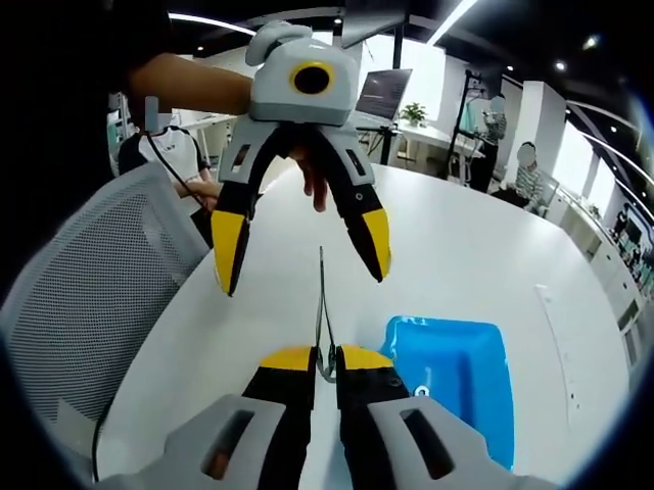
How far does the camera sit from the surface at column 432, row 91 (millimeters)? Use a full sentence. From the lens, the surface at column 432, row 91 is about 2771 mm away.
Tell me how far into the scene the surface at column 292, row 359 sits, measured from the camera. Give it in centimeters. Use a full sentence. The range from the camera to the surface at column 292, row 359 is 8.9 cm.
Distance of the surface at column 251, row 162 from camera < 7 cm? no
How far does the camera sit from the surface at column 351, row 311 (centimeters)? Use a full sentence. The range from the camera to the surface at column 351, row 311 is 23.0 cm.
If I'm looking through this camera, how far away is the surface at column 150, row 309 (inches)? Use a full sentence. The depth of the surface at column 150, row 309 is 8.0 in.
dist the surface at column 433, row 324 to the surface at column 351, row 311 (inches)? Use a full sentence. The distance of the surface at column 433, row 324 from the surface at column 351, row 311 is about 3.7 in.
